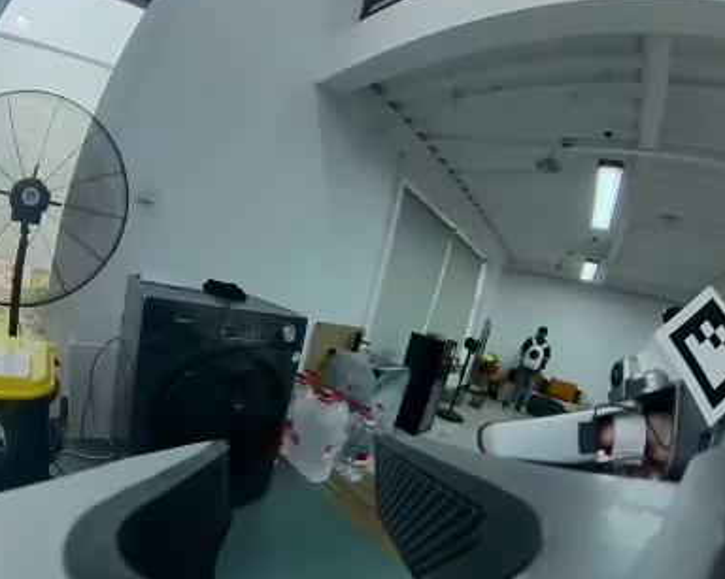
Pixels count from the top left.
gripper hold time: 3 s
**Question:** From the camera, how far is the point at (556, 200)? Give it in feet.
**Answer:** 10.1 feet.

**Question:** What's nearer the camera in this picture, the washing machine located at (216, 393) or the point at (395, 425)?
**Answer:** The washing machine located at (216, 393).

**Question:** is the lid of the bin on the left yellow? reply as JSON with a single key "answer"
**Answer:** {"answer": "yes"}

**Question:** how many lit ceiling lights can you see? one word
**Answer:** Two

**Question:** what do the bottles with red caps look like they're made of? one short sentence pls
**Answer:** They look like they're made of clear plastic.

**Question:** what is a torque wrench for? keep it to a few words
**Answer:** Tightening bolts to a set torque

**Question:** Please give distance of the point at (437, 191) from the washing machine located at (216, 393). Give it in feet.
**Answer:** 10.8 feet.

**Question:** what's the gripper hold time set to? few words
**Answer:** 3 seconds

